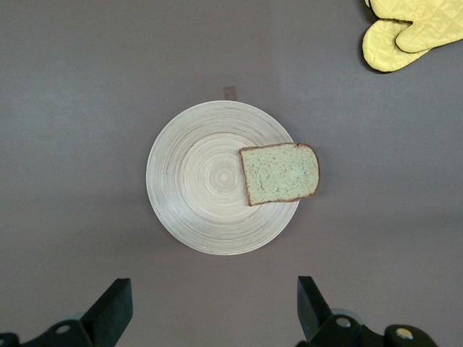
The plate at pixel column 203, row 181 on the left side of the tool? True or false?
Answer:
True.
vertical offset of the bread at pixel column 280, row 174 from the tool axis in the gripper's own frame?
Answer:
34 mm up.
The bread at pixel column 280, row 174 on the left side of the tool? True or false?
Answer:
False.
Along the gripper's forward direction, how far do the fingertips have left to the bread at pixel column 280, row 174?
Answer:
366 mm.
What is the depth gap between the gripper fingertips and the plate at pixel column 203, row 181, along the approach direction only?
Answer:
411 mm.
